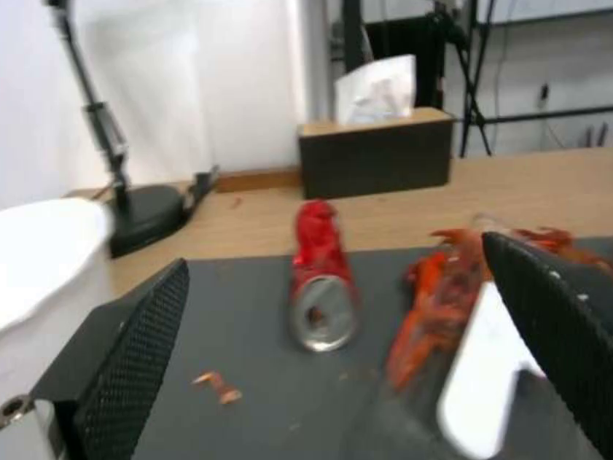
**What is the Euclidean distance between the spot at pixel <326, 434> and the crushed red drink can at pixel <315, 281>? A rough figure will do.**
~9 centimetres

**What is the Euclidean distance between the spot at pixel <243, 67> and the spot at pixel <311, 229>? A rough figure will do.**
~29 centimetres

**What is the Euclidean distance between the spot at pixel <331, 141> and the spot at pixel <350, 240>? A rough figure will do.**
~13 centimetres

**What is the Euclidean distance between the spot at pixel <149, 203> and the spot at pixel <458, 28>? A rough figure will do.**
~172 centimetres

**Depth to the spot at pixel <326, 434>, please. A rough figure will do.**
Roughly 25 centimetres from the viewpoint.

**Tell me: the spot at pixel <331, 141> or the crushed red drink can at pixel <315, 281>, which is nearer the camera?**
the crushed red drink can at pixel <315, 281>

**Under 30 centimetres from the camera, the spot at pixel <243, 67>? (yes/no)**
No.

**i need the depth for the spot at pixel <458, 28>
A rough figure will do.**
I'd say 174 centimetres.

